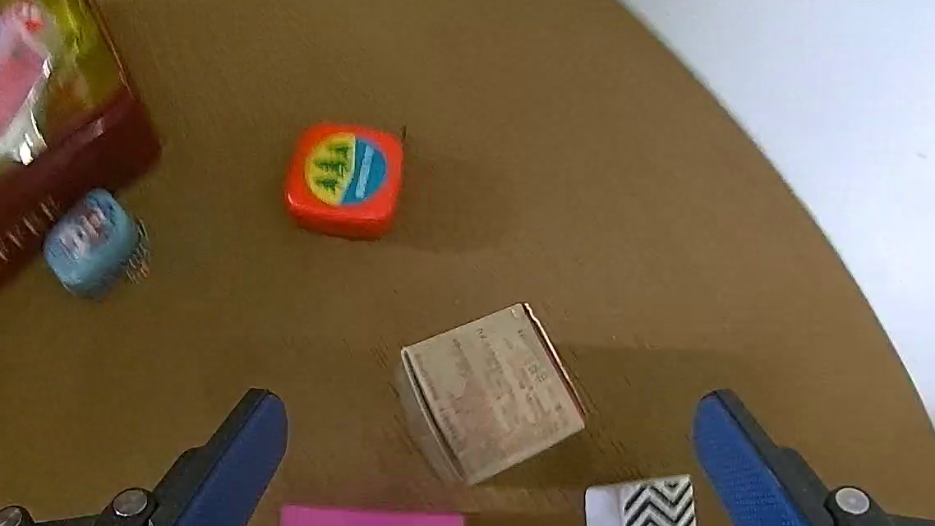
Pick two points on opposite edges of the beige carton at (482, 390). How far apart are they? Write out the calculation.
Real span ~ 4.5 cm
Opposite edges: (451, 329), (520, 463)
Span in pixels = sqrt((520 - 451)**2 + (463 - 329)**2) = 151 px
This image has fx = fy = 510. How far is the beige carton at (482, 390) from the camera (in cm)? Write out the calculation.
Distance from the camera = focal length * real span / span in pixels = 510 * 4.5 / 151 = 15.2 cm
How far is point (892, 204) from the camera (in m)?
0.21
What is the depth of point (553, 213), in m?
0.23
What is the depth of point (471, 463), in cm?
13.4
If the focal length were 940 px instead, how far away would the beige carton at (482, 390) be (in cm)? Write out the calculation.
Distance from the camera = focal length * real span / span in pixels = 940 * 4.5 / 151 = 28.0 cm
